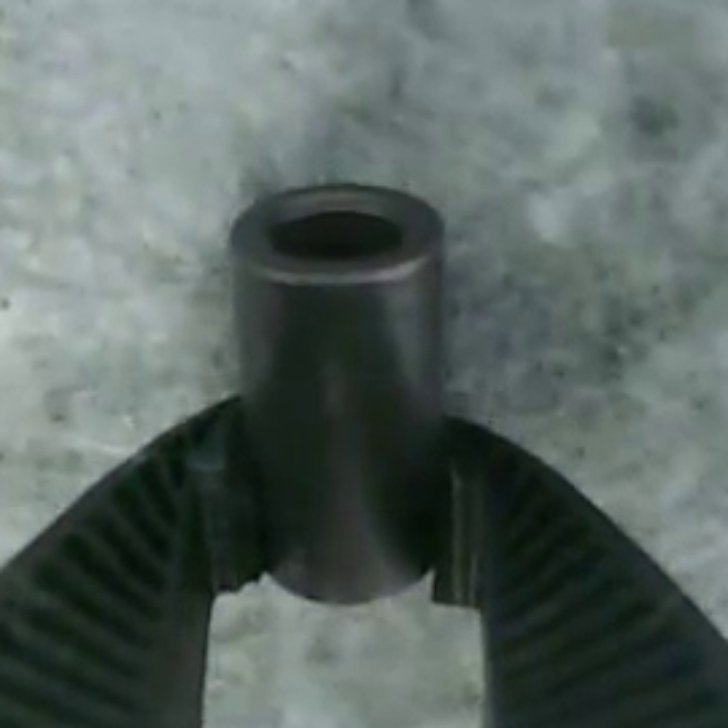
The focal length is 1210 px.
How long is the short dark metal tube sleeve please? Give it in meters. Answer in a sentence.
I'd guess 0.04m.
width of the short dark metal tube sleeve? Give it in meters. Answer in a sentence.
It's about 0.02m across.
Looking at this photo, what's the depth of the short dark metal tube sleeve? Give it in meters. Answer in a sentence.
That's 0.10m.
